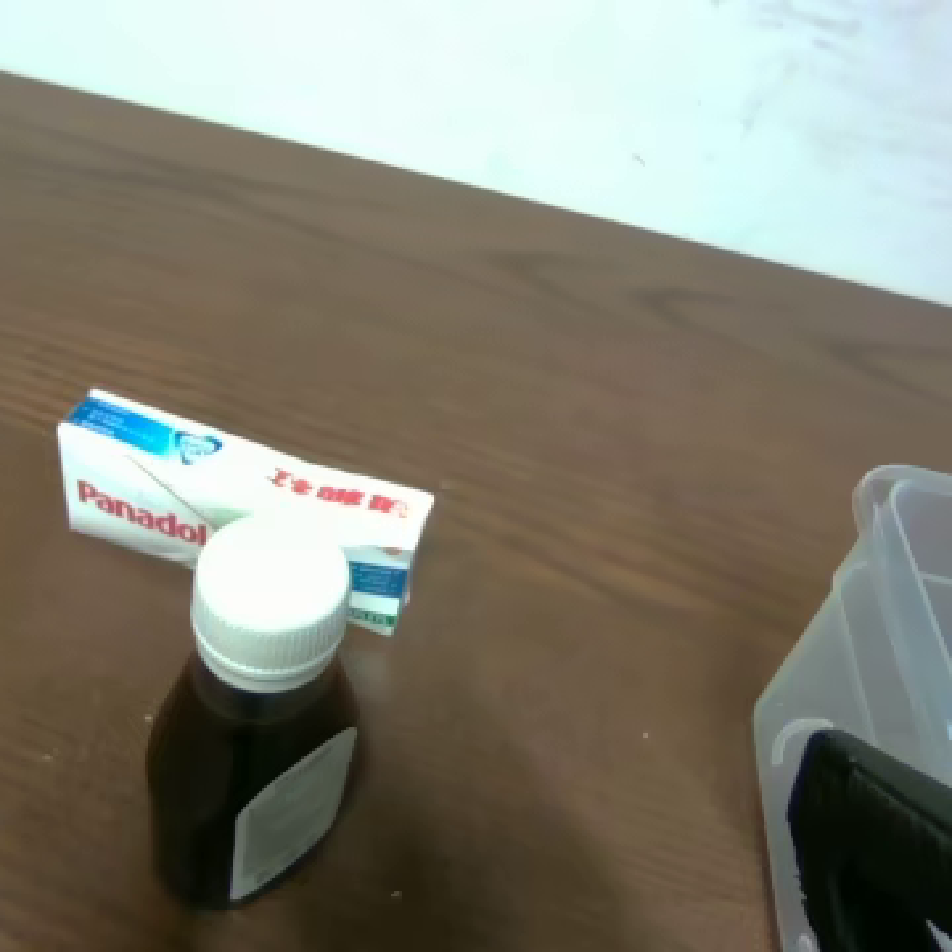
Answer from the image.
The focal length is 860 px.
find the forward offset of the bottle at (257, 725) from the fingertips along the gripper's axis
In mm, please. Approximately 61 mm.
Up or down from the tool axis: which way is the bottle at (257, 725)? It's down in the gripper's frame.
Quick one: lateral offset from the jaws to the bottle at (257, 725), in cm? I'd say 2.1 cm to the left.
